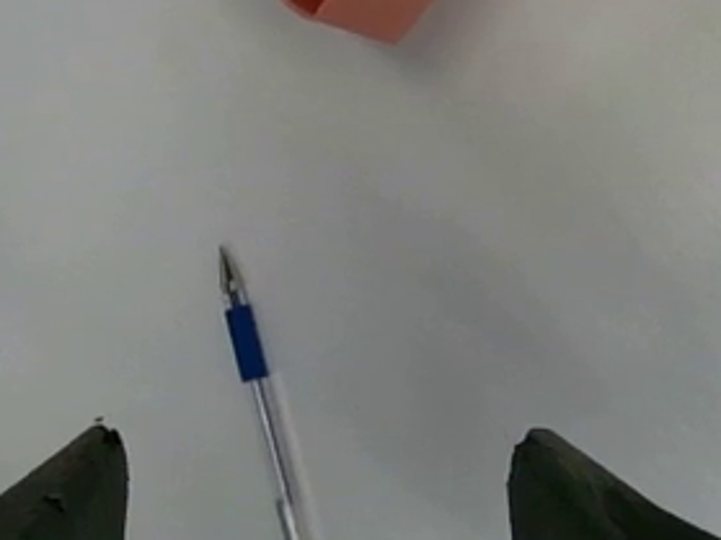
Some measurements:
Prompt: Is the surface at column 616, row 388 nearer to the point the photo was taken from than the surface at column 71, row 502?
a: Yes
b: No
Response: b

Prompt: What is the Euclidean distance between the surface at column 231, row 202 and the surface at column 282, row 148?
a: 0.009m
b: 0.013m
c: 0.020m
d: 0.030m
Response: d

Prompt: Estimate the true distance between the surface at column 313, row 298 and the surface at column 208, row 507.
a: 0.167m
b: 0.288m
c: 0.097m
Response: c

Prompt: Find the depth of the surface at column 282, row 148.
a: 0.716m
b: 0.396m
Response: b

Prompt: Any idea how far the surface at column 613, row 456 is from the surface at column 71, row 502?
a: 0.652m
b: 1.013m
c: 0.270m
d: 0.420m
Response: c

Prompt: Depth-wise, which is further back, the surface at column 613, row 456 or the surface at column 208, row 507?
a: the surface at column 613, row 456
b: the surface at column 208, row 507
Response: b

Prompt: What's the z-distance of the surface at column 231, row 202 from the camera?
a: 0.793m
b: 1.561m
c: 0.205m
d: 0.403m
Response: d

